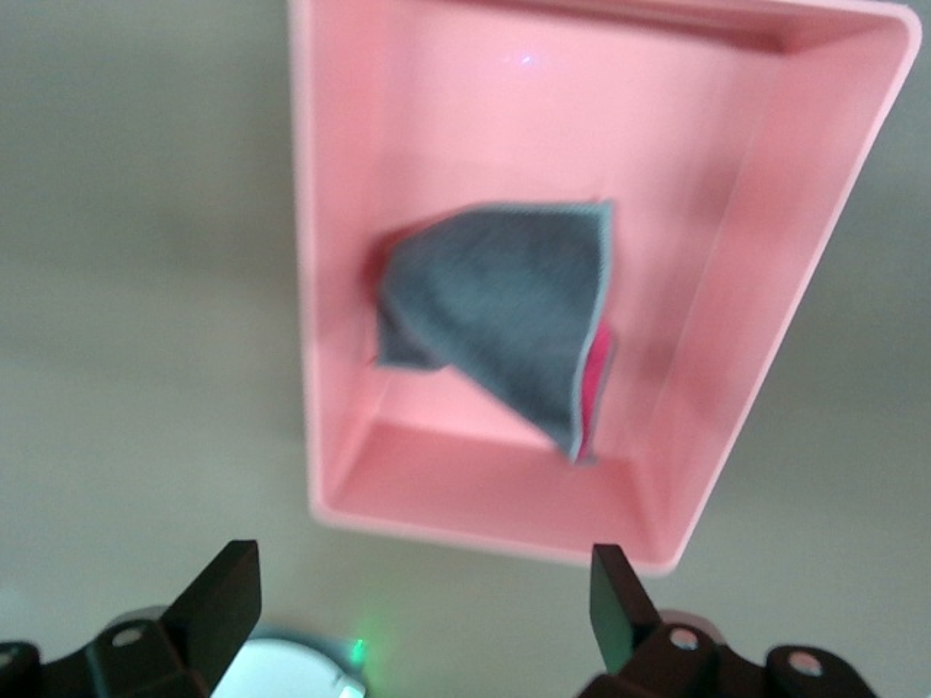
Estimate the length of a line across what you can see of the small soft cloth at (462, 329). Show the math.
Actual span ≈ 16.1 cm
Endpoints: (378, 329), (608, 331)
Span in the image = √((608 − 378)² + (331 − 329)²) = 230 px
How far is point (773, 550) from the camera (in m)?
0.48
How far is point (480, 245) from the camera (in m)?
0.35
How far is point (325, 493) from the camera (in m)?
0.38
